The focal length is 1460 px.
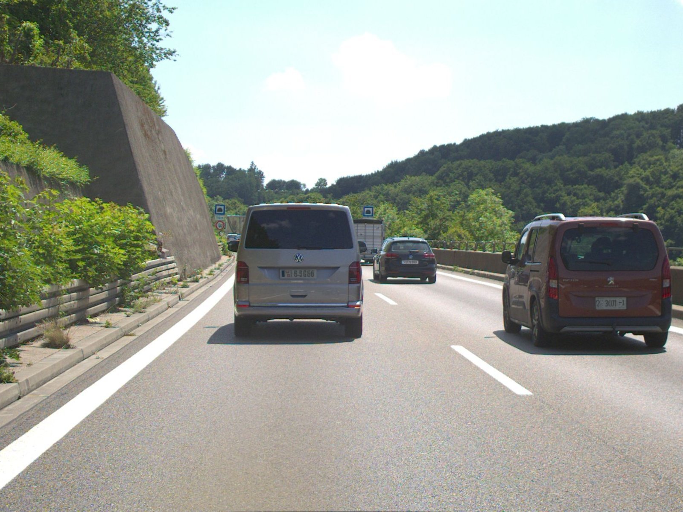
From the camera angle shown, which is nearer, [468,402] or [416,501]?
[416,501]

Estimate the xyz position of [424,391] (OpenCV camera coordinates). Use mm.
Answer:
(815, 1321, 14361)

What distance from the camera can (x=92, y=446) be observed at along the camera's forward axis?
10448 mm

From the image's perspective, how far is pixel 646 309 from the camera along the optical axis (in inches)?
739

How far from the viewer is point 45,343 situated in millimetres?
17936

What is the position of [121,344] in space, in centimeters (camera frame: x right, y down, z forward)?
(-298, 119, 1982)

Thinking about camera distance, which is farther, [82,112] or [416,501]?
[82,112]

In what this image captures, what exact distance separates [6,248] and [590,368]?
6788 mm

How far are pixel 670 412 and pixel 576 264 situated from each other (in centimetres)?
587

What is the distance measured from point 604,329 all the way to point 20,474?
35.9ft

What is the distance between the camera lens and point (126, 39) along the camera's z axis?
66.0 metres

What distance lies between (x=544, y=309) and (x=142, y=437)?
10280 mm

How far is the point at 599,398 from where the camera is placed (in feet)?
45.5

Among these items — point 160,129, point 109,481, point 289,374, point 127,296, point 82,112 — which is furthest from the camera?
point 160,129

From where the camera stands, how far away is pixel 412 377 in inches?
620

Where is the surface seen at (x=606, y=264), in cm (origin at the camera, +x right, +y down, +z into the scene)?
(340, 11, 1878)

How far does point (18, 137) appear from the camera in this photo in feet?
104

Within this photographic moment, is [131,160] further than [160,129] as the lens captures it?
No

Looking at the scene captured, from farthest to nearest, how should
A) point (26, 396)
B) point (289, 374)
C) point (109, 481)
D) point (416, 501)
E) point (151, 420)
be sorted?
point (289, 374), point (26, 396), point (151, 420), point (109, 481), point (416, 501)

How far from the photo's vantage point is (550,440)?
11.0m

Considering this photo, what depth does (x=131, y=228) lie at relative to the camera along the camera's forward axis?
2568cm

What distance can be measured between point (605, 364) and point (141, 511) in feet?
36.2

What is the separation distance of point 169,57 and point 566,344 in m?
50.1
